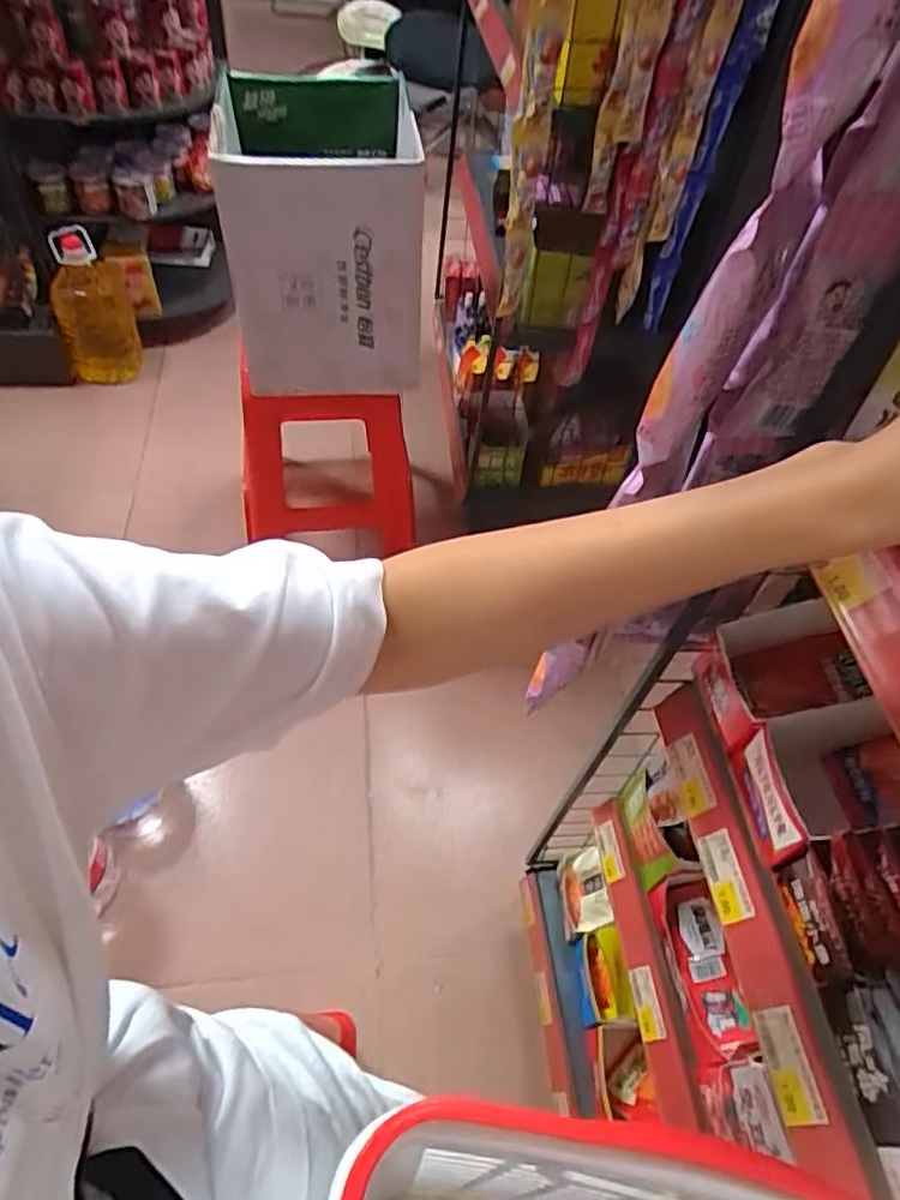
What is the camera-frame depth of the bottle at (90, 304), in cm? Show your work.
Edge pixels: (70, 225), (118, 385)
True size across the line of sight ≈ 35.3 cm
Apparent size = √((118 - 70)² + (385 - 225)²) = 167 px
Focal length ≈ 690 px
Depth = focal length × true size / apparent size = 690 × 35.3 / 167 = 145.9 cm
